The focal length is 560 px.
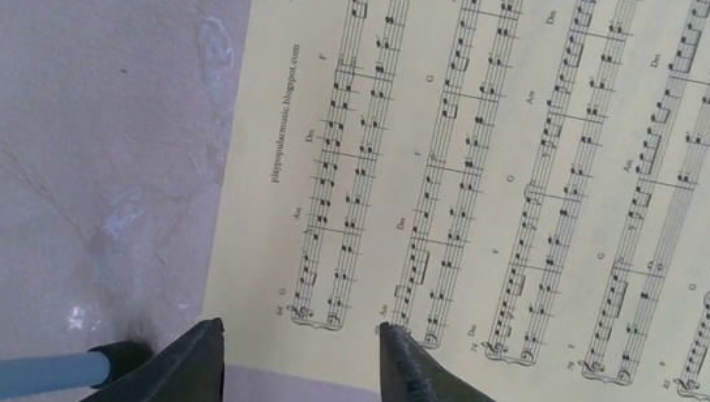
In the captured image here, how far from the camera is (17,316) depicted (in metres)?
0.23

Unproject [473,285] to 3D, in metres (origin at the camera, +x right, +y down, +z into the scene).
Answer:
(0.048, 0.035, 0.232)

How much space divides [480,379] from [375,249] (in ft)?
0.24

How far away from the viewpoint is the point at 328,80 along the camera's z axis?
221mm

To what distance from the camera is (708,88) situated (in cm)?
22.2

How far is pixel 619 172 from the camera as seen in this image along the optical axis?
226 millimetres

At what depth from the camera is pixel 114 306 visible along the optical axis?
23.3 cm

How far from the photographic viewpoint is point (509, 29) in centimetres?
21.9

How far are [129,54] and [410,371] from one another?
177 millimetres

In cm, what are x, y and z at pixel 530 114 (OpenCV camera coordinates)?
(6.8, -3.3, 22.3)

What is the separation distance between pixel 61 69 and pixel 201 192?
0.07 m

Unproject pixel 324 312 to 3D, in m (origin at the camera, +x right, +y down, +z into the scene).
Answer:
(-0.013, 0.047, 0.234)

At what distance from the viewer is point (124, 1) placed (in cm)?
21.7

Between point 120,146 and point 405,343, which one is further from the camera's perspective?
point 120,146

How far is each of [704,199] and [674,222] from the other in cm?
1.4

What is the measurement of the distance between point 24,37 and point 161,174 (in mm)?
75

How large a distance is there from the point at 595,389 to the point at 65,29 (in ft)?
0.86

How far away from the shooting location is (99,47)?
0.720ft

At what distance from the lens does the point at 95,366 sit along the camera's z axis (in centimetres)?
20.3

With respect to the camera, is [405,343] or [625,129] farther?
[625,129]
